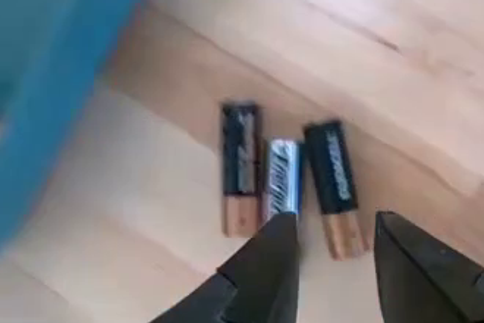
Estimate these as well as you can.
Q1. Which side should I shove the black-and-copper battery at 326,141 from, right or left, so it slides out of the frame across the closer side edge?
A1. left

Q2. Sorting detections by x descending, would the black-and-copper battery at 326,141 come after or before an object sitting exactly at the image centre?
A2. before

